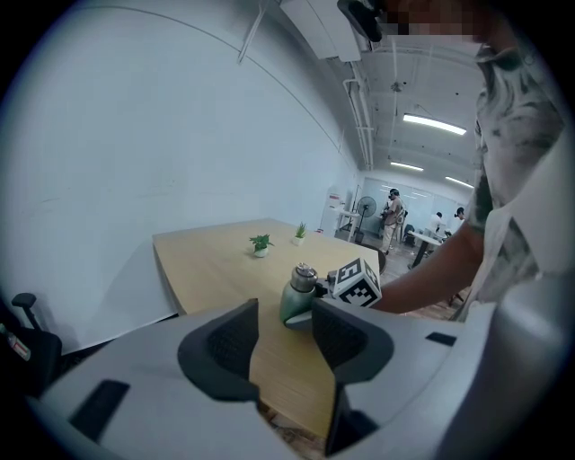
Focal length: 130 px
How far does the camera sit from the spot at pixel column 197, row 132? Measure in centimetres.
approximately 66.1 centimetres
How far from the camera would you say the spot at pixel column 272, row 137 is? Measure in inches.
approximately 46.5 inches
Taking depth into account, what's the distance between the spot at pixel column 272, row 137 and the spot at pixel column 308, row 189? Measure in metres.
approximately 1.045 metres
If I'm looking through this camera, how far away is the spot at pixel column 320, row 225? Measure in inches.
approximately 116.9 inches
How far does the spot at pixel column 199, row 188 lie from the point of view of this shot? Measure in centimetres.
approximately 80.0 centimetres
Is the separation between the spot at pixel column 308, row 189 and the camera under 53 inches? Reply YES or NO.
NO
